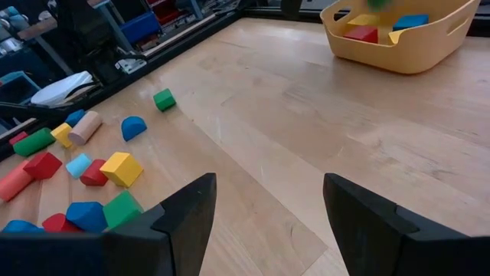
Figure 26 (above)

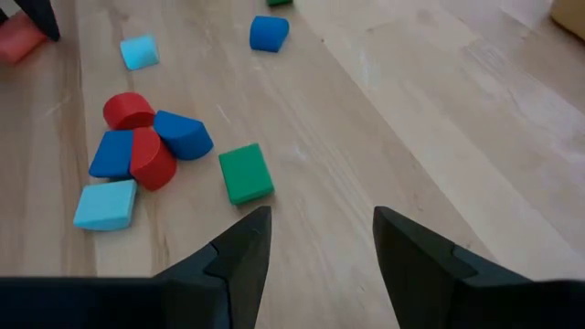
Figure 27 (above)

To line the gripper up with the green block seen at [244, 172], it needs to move 4 centimeters left.
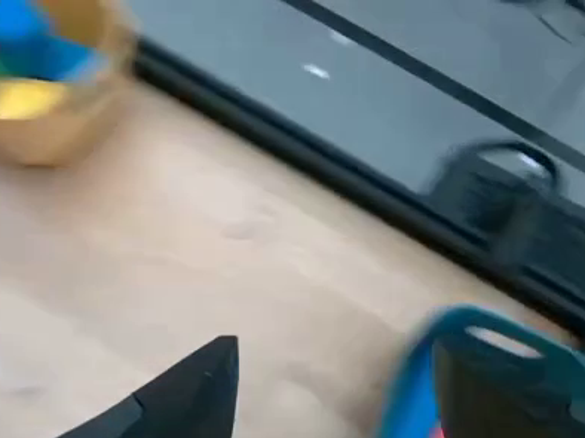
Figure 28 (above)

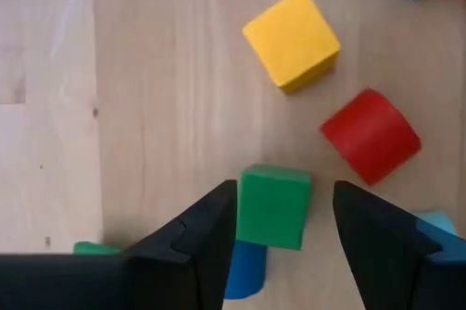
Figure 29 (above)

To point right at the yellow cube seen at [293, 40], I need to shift 0 centimeters right and 5 centimeters up.
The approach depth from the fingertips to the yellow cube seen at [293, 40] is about 3 centimeters.
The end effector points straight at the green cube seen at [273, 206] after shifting 0 centimeters left and 1 centimeter down.
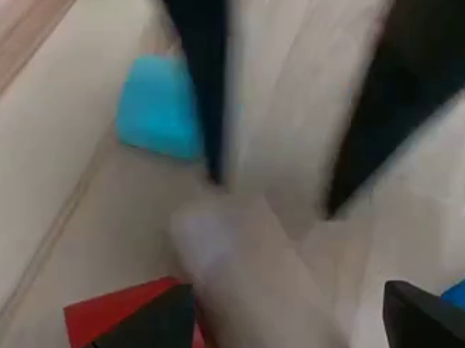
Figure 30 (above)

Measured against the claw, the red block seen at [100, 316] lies left.
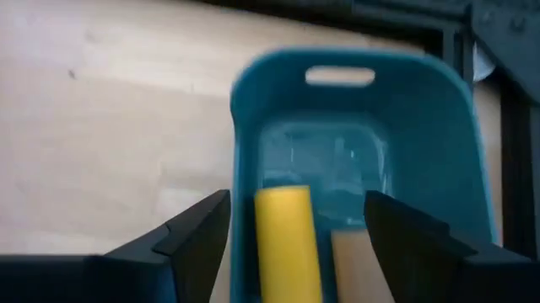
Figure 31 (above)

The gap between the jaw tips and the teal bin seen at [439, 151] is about 8 centimeters.
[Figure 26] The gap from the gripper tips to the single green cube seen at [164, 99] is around 34 centimeters.
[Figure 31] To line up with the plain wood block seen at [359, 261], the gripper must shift right.
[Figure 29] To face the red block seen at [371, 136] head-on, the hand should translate 4 centimeters right and 2 centimeters up.
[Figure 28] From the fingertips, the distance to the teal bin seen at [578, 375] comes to 20 centimeters.
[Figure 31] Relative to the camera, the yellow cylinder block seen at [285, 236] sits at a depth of 13 centimeters.
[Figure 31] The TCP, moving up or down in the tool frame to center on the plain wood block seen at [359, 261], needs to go 4 centimeters down.
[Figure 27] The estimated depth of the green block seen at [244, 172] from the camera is 20 centimeters.
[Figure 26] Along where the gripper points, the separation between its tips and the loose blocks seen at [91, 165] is 20 centimeters.
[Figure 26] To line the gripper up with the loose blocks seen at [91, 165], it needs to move 22 centimeters left.
